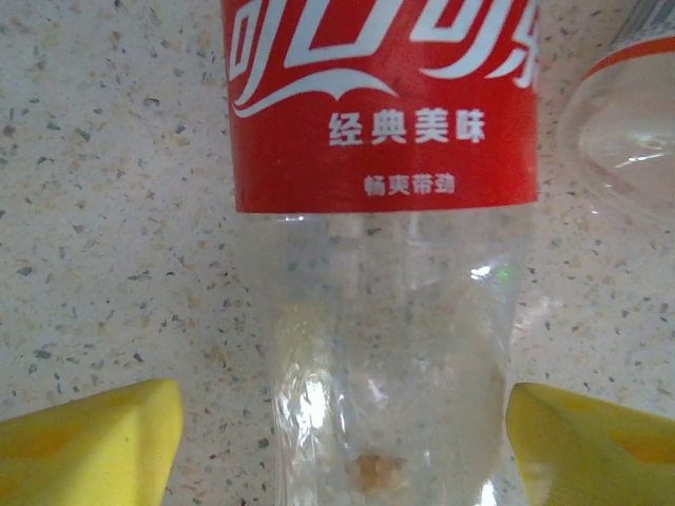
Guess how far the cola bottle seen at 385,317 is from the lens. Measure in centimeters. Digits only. 12.8
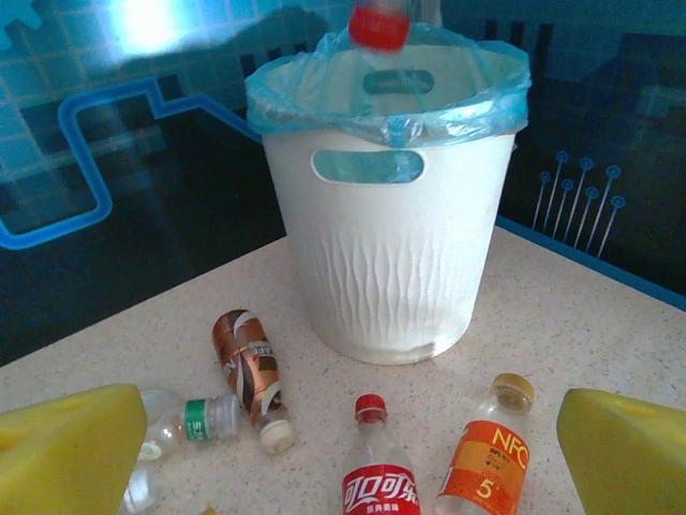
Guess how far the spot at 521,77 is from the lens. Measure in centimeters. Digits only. 34.6
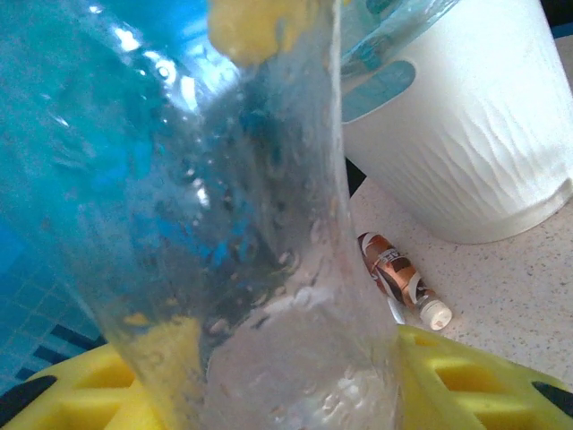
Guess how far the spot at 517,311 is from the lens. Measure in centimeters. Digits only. 35.7
